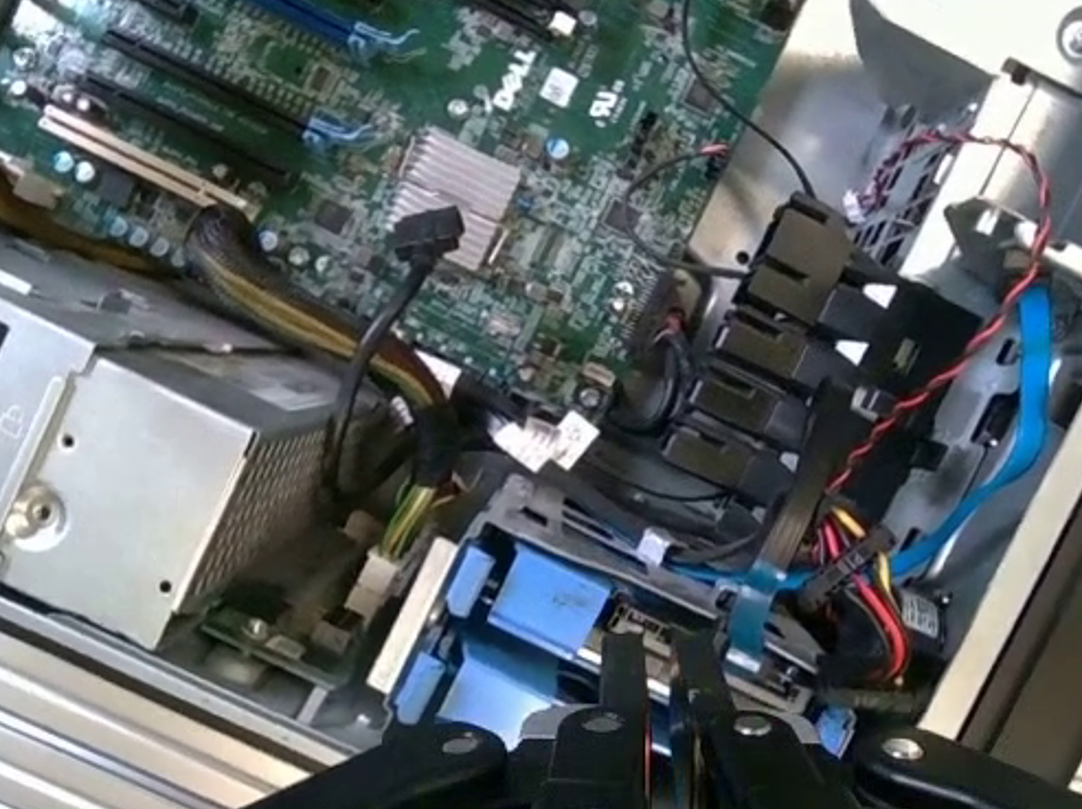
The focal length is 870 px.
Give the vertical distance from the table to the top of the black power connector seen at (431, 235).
Approximately 8 centimeters

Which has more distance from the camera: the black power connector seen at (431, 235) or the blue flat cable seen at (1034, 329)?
The black power connector

